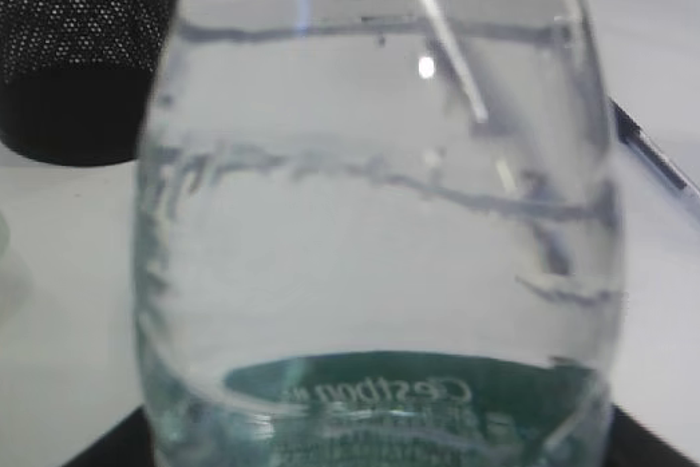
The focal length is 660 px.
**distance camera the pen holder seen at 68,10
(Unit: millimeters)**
227 mm

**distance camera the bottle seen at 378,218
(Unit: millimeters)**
257 mm

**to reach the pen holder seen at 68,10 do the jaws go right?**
no

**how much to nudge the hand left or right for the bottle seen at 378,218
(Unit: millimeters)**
3 mm to the right

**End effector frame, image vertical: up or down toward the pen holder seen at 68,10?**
up

